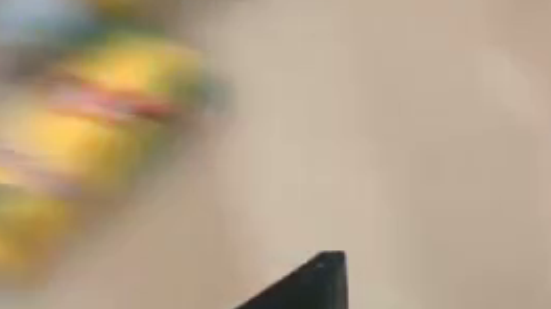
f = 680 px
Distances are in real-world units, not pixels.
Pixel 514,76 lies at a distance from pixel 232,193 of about 11.0 cm.
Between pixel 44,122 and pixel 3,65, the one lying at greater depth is pixel 3,65.
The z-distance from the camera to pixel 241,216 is 23.8 cm.
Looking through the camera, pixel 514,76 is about 24.1 cm away.
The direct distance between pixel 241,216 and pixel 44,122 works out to 7.0 cm.
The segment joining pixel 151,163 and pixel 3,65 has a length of 7.7 cm.
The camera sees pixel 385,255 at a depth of 22.3 cm.
